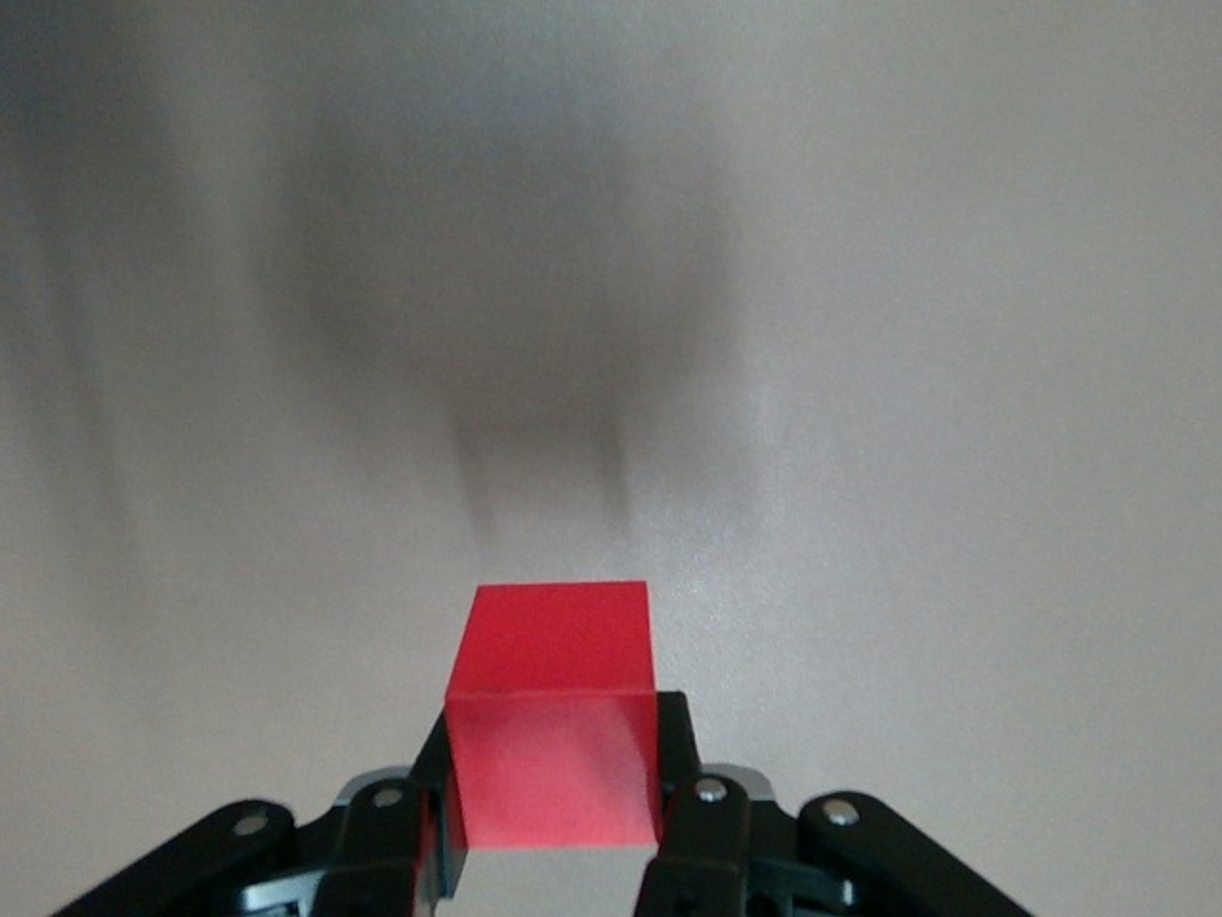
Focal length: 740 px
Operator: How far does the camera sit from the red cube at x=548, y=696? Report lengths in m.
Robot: 0.126
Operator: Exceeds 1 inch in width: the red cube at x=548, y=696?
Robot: yep
